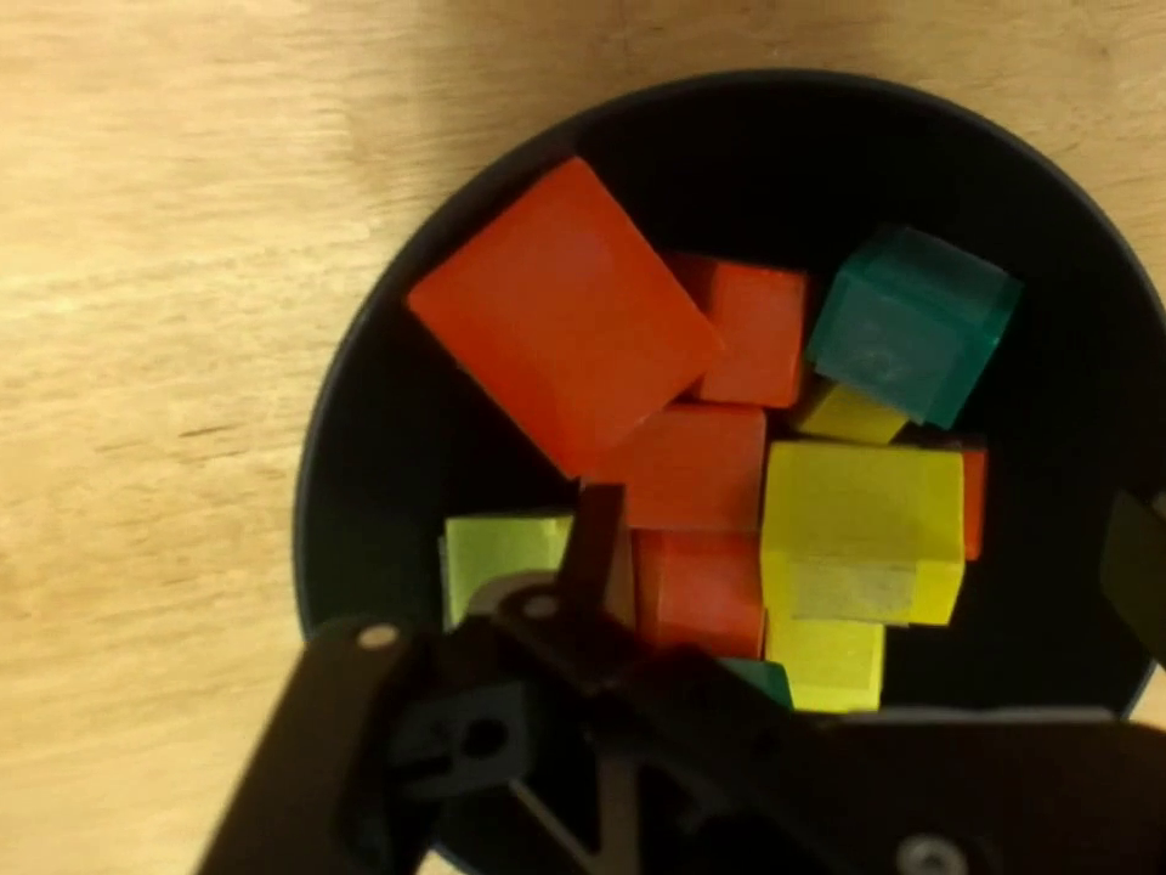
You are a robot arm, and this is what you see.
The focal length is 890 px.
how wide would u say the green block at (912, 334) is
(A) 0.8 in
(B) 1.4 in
B

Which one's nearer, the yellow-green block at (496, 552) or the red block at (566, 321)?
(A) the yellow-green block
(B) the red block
B

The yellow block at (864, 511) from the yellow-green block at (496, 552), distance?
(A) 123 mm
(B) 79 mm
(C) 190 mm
B

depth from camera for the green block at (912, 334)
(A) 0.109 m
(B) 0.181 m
B

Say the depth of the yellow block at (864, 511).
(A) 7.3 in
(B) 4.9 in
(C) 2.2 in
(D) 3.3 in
A

